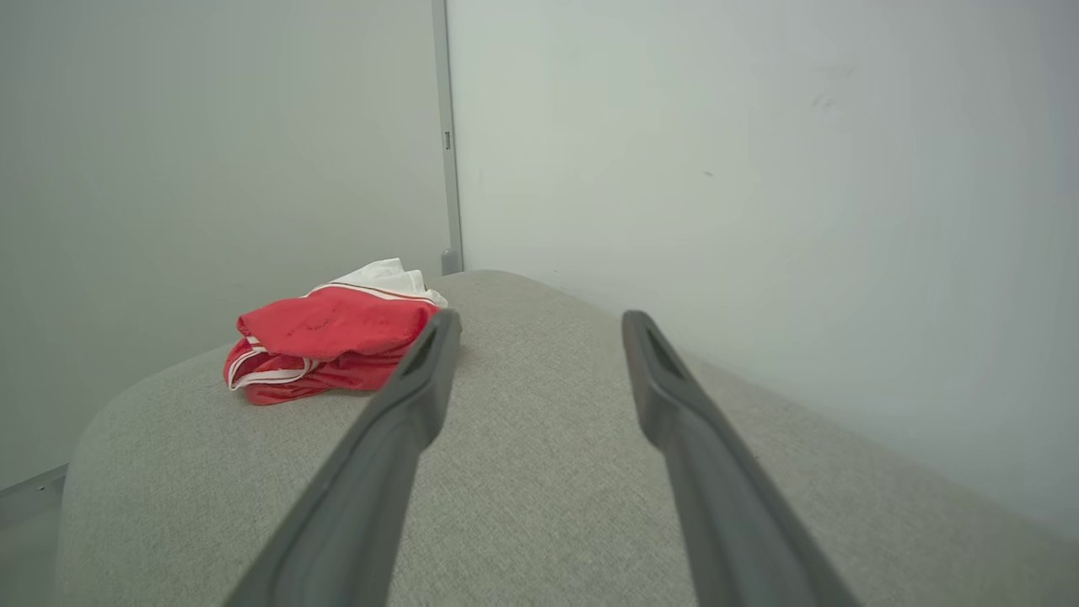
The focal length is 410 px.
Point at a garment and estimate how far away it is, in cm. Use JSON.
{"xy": [324, 334], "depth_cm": 33.2}
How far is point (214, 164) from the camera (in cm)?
65.1
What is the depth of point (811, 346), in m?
0.482
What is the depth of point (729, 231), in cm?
52.2
